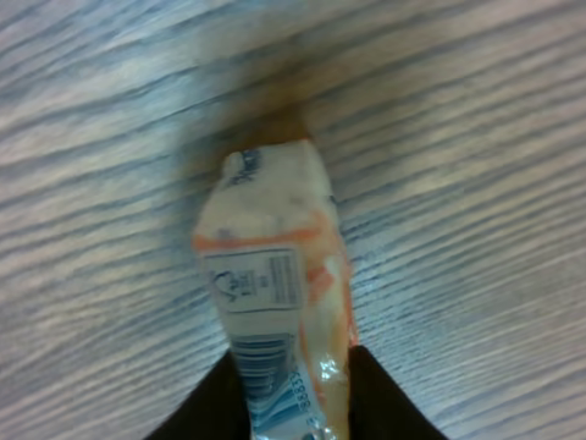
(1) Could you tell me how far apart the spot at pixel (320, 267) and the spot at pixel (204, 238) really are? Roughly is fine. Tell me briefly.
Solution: I get 1 inch.
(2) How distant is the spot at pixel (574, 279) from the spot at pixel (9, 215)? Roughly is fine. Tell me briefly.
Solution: I'd say 7 inches.
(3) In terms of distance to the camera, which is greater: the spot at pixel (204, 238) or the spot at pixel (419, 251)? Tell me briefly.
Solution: It's the spot at pixel (419, 251).
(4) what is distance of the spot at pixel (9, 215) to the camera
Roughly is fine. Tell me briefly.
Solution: 5 inches.
